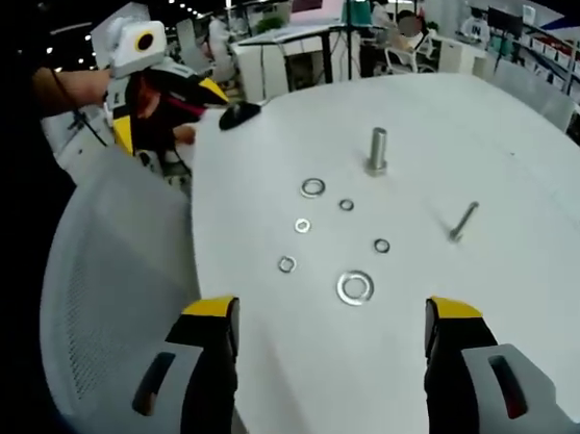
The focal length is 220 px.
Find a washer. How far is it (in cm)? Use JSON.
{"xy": [348, 277], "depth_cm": 20.9}
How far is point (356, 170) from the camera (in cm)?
31.3
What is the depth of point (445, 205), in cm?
25.7
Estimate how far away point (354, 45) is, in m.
1.81
